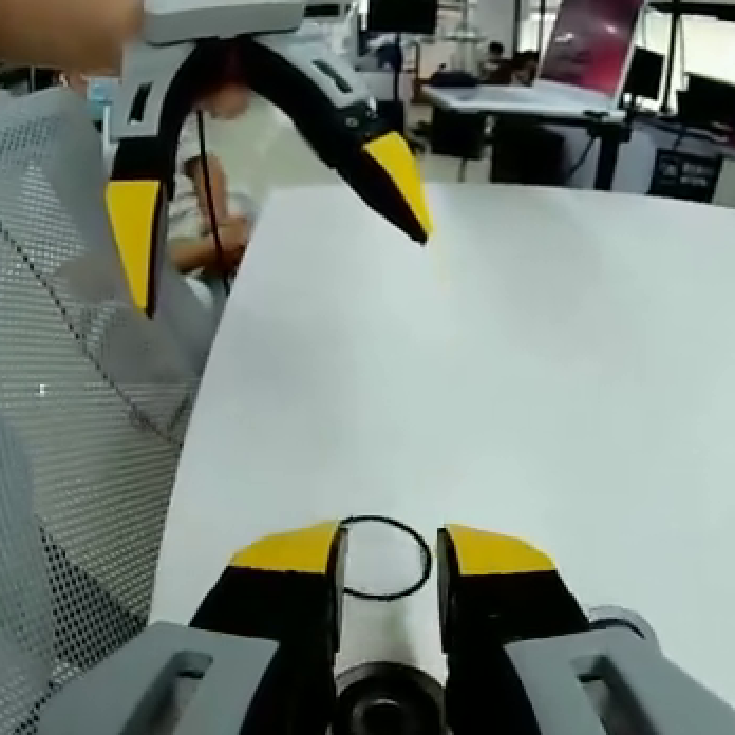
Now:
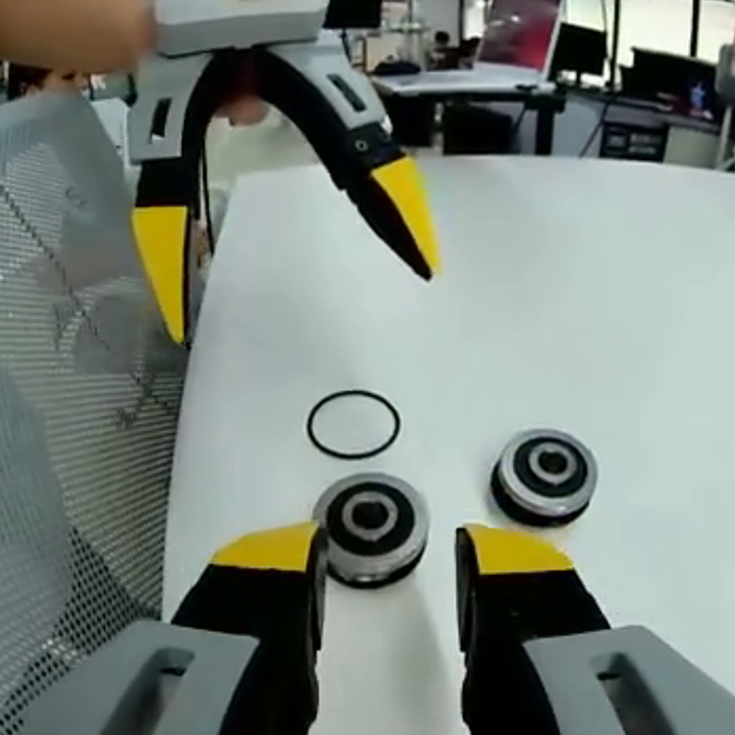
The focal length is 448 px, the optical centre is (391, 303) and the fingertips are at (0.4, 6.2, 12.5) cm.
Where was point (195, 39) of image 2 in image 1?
[181, 27]
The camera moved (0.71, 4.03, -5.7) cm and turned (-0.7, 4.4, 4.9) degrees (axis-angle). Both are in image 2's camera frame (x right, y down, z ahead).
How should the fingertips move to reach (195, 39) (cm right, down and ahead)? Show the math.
In image 1: (181, 27)
Lens distortion: large, but it mostly cancels out here
With the camera's turn undone = (181, 27) rotated by (0.7, -4.4, -4.9) degrees = (111, 29)
Shift in x = 111 - 195 = -84 px
Pixels from centre = 111 - 391 = -280 px
Depth = (focal length × move right - pixels from centre × move ahead) / shift = (448 × 0.71 - (-280) × (-5.7)) / (-84) = (318.08 - 1596) / (-84) = -1277.92 / (-84) = 15.2 cm
Right of the camera ≈ -8.3 cm
Down from the camera ≈ -11.2 cm
Offset = (right, down, depth) - fingertips = (-8.3, -11.2, 15.2) - (0.4, 6.2, 12.5) = (-8.7, -17.4, 2.7) cm
Between the fingers? no
